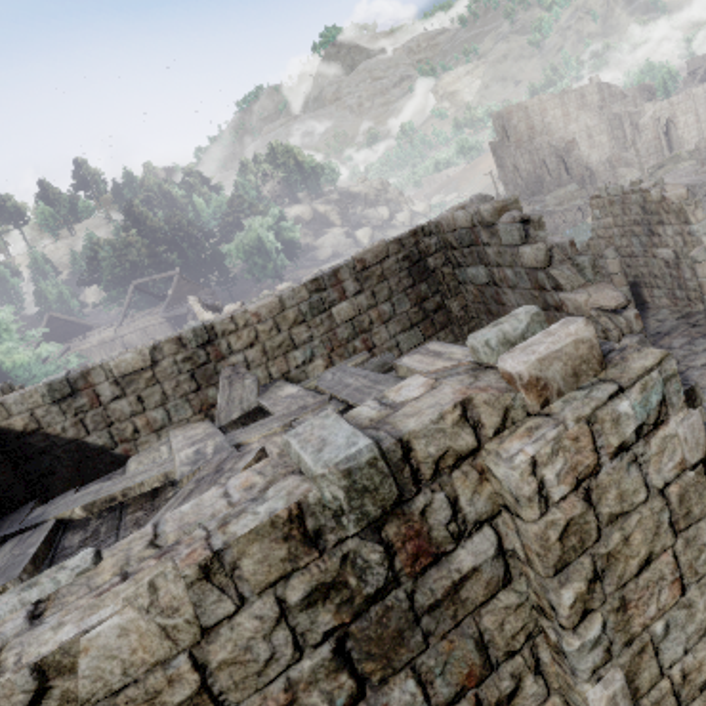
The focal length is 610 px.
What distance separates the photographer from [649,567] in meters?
3.60

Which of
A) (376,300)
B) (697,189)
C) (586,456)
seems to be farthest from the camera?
(697,189)

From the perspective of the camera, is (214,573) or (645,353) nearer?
(214,573)

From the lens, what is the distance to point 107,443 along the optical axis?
40.5 ft

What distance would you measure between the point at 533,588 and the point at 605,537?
523 millimetres

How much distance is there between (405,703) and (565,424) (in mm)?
1736

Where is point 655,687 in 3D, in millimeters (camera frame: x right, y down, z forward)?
(1856, 2028, 3729)

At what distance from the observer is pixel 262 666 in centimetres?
324

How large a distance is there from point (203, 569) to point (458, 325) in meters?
11.5

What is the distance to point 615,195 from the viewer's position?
21.1 metres

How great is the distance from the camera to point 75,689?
9.82 ft

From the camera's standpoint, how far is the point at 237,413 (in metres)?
10.4

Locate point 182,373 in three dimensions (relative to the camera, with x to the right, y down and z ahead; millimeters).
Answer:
(-3188, 315, 12487)

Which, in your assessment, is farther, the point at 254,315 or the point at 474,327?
the point at 474,327

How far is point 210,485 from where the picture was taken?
6.04m

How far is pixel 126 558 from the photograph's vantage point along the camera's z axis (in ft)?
11.3

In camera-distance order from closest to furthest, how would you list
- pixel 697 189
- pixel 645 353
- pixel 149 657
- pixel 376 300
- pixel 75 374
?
1. pixel 149 657
2. pixel 645 353
3. pixel 75 374
4. pixel 376 300
5. pixel 697 189

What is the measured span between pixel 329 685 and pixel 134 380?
977cm

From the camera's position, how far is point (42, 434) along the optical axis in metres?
12.0

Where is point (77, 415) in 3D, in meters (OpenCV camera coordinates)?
(-4.86, 1.03, 12.07)

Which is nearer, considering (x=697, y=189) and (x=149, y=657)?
(x=149, y=657)

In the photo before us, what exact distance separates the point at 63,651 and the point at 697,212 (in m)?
20.8

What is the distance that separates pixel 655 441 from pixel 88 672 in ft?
10.0
